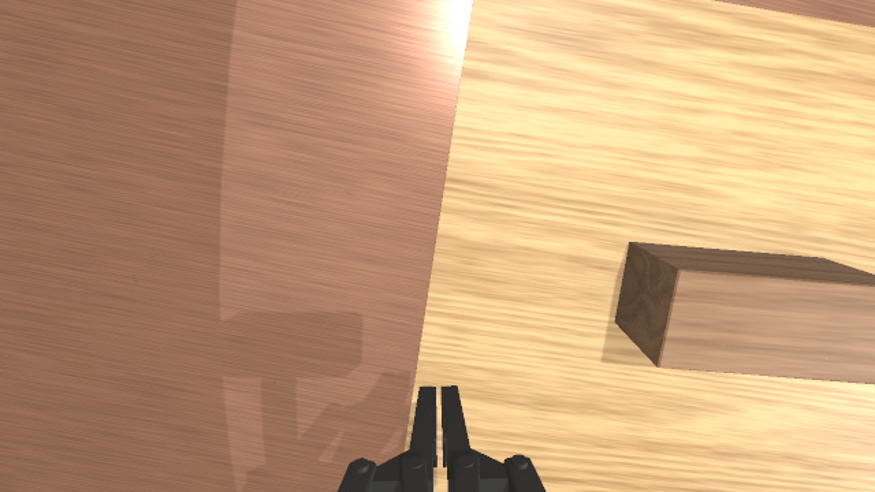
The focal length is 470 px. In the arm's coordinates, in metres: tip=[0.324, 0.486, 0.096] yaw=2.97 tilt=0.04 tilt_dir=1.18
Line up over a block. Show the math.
Block: pixel (748, 313)
Spot straight below the gripper: (438, 303)
Gap right in the image ≈ 0.147 m
Gap up in the image ≈ 0.013 m, after correcting for the viewing angle (in raw pixels, the point is below the landing spot)
Image right, in the arm's axes = (cos(yaw), sin(yaw)) = (cos(2.97), sin(2.97)) = (-0.985, 0.171)
Image up, in the arm's axes = (-sin(yaw), cos(yaw)) = (-0.171, -0.985)
Move = gap right × image right + gap up × image up = 0.147 × (-0.985, 0.171) + 0.013 × (-0.171, -0.985) = (-0.147, 0.012) m
New position = tip + move = (0.324, 0.486) + (-0.147, 0.012) = (0.177, 0.498) m
Distance to move = √((-0.147)² + 0.012²) = 0.147 m
Lined up to begin with (within 0.02 m)? 0.147 ≥ 0.02, so no
